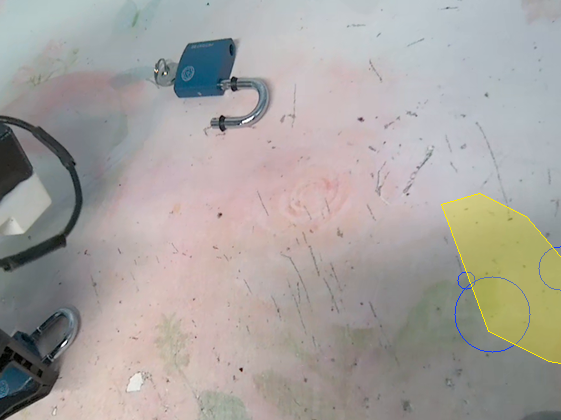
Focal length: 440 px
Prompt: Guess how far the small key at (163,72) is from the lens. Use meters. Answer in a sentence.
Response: Seen from the camera, the small key at (163,72) lies at a depth of 0.334 m.

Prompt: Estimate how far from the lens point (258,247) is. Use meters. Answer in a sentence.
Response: By my estimate, point (258,247) is 0.250 m from the camera.

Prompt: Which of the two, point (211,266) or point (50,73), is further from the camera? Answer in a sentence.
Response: Comparing point (50,73) and point (211,266), the more distant object is point (50,73).

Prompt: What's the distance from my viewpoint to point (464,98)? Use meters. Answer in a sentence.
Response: The z-distance from the camera to point (464,98) is 0.254 m.

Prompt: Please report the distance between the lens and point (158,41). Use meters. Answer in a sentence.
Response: From the viewpoint of this photo, point (158,41) is 0.361 m away.

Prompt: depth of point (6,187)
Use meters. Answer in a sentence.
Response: Point (6,187) appears at a camera distance of 0.204 m.

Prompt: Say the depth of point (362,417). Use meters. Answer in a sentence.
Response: Point (362,417) is at a depth of 0.194 m.

